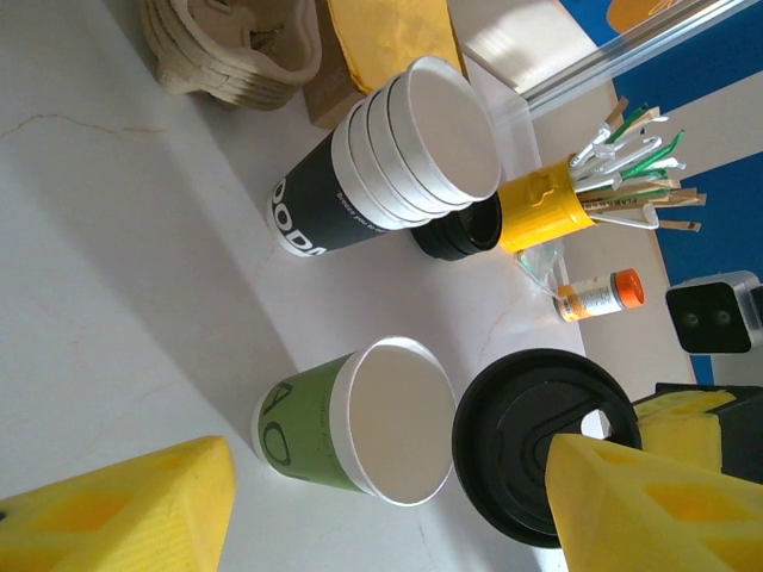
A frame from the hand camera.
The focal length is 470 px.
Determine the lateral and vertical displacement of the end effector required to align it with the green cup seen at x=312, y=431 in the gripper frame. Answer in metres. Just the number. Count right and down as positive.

-0.038, 0.101

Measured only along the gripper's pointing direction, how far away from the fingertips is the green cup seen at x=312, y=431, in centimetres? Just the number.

11.5

